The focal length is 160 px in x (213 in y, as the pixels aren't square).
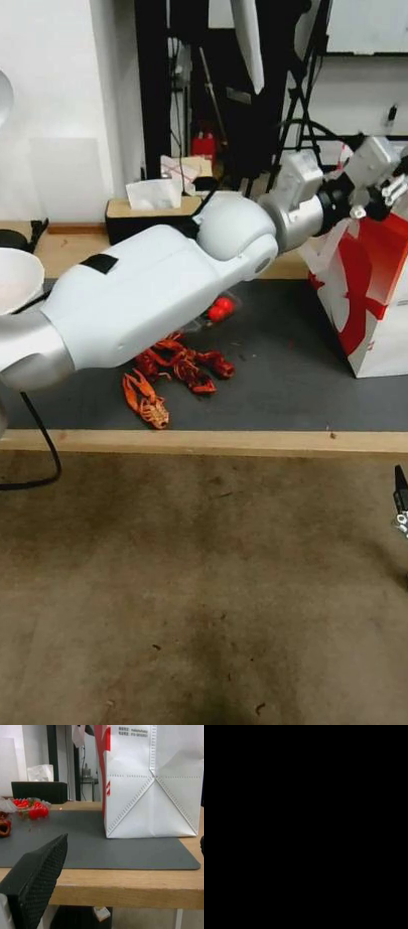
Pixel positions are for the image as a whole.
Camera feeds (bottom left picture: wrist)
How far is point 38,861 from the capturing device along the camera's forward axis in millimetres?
87

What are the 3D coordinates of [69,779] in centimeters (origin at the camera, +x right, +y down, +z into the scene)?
(-26.3, -29.2, 134.4)

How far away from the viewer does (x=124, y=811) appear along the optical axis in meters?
0.321

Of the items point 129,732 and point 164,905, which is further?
point 129,732

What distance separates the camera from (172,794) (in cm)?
31.2

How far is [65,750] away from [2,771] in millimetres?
493

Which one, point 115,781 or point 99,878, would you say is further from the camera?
point 115,781

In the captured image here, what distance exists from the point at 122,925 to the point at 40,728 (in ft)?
3.838

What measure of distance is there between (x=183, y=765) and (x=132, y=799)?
0.113m

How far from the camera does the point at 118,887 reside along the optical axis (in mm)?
185

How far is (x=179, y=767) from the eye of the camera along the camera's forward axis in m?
0.302

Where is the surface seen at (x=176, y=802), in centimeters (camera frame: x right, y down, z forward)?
(15.4, -3.8, 31.3)

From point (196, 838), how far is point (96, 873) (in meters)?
0.232

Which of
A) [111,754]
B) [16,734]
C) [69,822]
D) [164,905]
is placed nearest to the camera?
[164,905]

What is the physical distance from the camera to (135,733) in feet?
0.985

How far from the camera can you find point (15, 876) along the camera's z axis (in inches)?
3.14

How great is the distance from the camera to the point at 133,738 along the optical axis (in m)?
0.302

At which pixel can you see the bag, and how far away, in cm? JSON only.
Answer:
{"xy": [155, 795], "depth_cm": 31.6}
